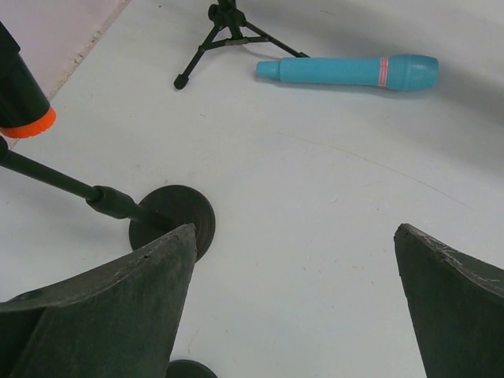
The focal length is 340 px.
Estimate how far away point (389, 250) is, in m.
0.394
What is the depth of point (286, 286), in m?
0.396
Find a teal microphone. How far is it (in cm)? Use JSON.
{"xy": [405, 71], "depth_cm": 41.5}
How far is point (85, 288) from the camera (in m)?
0.079
